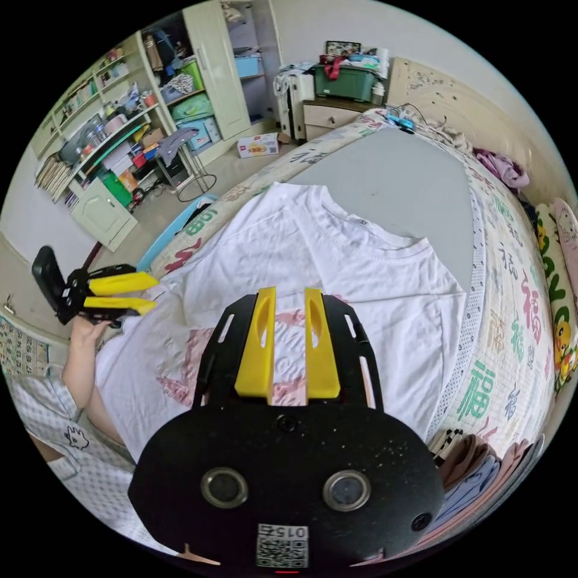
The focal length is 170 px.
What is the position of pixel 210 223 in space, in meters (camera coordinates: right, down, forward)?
(-0.252, -0.237, 0.511)

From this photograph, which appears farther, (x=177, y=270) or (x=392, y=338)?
(x=177, y=270)

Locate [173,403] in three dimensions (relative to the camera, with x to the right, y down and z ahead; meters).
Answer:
(-0.256, 0.250, 0.290)

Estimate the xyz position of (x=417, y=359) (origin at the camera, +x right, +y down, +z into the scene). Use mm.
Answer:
(273, 134, 274)

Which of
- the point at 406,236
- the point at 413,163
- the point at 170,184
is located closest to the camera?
the point at 406,236

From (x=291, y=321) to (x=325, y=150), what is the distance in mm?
818

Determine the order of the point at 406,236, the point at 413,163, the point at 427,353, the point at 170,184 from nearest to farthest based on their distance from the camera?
the point at 427,353
the point at 406,236
the point at 413,163
the point at 170,184

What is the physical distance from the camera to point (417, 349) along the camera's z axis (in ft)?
0.920

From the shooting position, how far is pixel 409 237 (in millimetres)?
384

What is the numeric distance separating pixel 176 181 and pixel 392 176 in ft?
8.645

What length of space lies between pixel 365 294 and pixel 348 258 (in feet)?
0.309

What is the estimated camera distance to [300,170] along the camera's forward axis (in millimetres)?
579

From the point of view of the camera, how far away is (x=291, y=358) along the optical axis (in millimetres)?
311

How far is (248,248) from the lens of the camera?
16.44 inches

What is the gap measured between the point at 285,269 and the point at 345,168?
509mm

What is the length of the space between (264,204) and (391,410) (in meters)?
0.602

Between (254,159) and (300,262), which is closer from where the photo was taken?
(300,262)

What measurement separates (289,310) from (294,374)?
128mm

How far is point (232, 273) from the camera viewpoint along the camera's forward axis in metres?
0.396

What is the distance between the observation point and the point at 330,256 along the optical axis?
15.10 inches

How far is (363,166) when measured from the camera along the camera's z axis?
1.733 ft

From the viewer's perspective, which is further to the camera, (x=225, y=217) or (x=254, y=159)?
(x=254, y=159)

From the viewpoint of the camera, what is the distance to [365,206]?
438 millimetres
